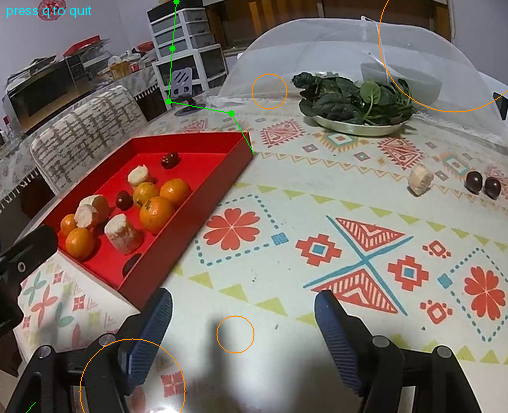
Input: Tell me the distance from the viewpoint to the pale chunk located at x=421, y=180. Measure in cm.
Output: Approximately 19.8 cm
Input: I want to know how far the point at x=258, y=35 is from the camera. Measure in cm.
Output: Approximately 135.9 cm
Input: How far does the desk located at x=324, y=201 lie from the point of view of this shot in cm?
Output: Approximately 22.9 cm
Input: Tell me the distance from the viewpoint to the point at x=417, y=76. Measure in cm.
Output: Approximately 37.9 cm
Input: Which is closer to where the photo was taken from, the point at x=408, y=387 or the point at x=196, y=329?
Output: The point at x=408, y=387
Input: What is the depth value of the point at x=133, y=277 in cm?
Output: Approximately 15.3 cm
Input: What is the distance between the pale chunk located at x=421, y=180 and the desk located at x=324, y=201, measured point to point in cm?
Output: Approximately 10.6 cm
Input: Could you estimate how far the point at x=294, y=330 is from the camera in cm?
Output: Approximately 14.0 cm
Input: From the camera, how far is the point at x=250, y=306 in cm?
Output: Approximately 15.9 cm
